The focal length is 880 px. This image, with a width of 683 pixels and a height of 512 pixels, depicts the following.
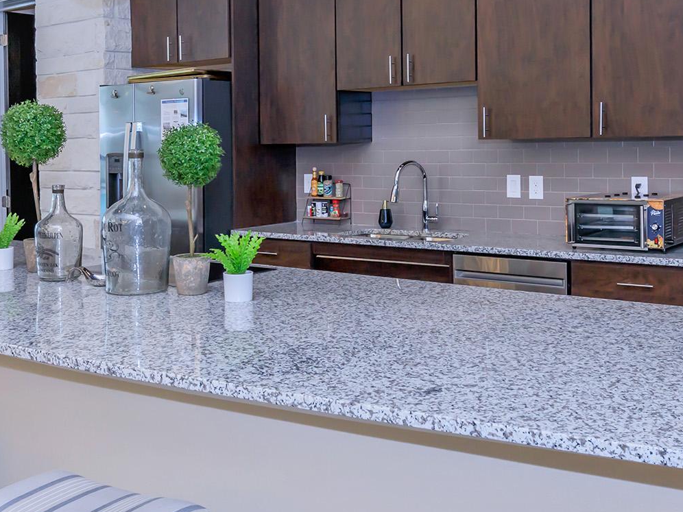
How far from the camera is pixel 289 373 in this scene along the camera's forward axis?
1671 mm

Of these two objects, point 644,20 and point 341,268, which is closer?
point 644,20

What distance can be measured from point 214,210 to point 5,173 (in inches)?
86.2

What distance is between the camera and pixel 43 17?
554 centimetres

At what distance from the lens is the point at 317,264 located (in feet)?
14.9

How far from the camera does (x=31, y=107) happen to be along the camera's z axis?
107 inches

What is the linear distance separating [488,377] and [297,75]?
345 cm

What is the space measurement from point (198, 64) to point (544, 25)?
205 centimetres

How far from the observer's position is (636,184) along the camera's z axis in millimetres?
4111

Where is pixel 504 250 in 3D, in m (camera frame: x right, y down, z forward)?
(0.70, -0.03, 3.89)

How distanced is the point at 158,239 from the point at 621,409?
4.74 ft

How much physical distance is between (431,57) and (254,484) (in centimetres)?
283

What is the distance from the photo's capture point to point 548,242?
433 centimetres

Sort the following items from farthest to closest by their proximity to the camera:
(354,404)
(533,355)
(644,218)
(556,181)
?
(556,181)
(644,218)
(533,355)
(354,404)

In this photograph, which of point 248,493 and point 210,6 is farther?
point 210,6

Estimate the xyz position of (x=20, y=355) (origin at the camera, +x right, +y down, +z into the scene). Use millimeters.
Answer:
(-691, 212, 1870)

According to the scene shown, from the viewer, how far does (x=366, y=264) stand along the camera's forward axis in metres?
4.35

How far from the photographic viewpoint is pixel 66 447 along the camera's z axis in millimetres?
2315

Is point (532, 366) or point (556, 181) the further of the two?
point (556, 181)

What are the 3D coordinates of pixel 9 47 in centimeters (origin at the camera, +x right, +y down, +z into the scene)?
(-239, -150, 607)

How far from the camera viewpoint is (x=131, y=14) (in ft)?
17.5

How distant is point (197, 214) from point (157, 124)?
2.14 ft

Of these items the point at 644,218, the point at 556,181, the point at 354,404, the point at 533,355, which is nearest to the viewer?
the point at 354,404
